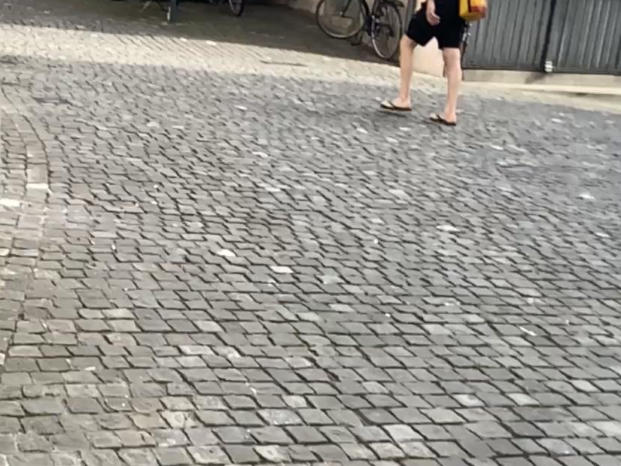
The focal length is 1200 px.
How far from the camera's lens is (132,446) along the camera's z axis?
10.3ft

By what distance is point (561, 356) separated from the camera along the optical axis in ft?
14.8

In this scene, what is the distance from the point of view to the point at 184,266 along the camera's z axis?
15.8 feet

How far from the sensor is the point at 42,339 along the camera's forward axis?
12.6 feet

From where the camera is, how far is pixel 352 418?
360cm
